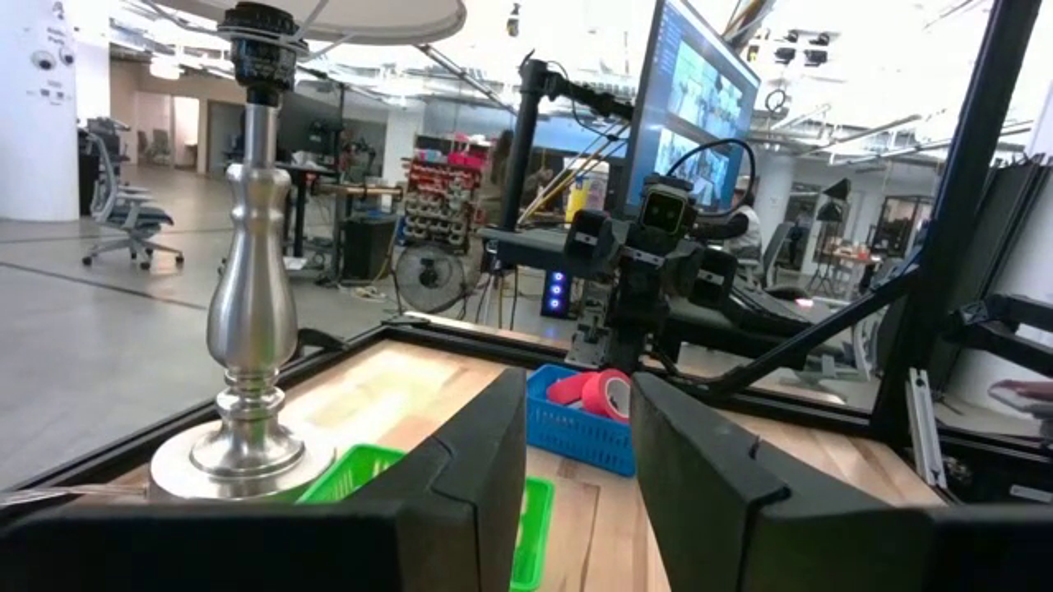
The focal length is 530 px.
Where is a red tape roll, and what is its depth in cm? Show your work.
Location: (609, 387)
Edge pixels: (606, 370), (606, 415)
Apparent span = 415 - 370 = 45 px
Real span ~ 4.4 cm
Distance = focal length * real span / apparent span = 530 * 4.4 / 45 = 51.8 cm
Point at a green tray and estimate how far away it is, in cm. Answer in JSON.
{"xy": [367, 459], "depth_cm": 37.3}
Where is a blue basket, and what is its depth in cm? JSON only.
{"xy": [571, 433], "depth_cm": 50.7}
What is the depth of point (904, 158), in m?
3.844
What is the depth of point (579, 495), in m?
0.450
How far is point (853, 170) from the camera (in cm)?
397.6
